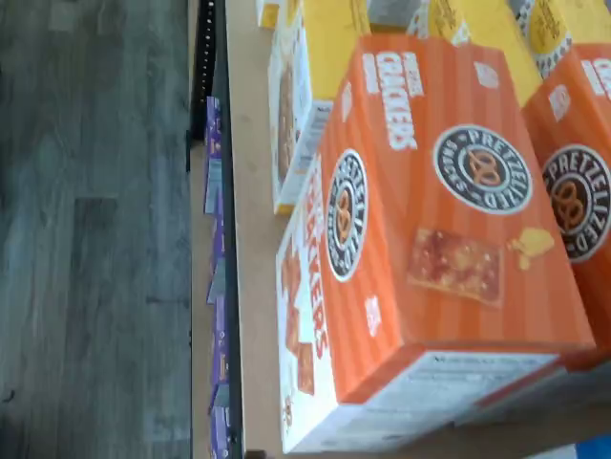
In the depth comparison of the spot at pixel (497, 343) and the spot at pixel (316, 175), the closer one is the spot at pixel (497, 343).
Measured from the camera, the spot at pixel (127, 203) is 1223 mm away.
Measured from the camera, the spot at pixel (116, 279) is 1135 mm away.
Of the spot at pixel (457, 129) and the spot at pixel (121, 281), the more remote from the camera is the spot at pixel (121, 281).
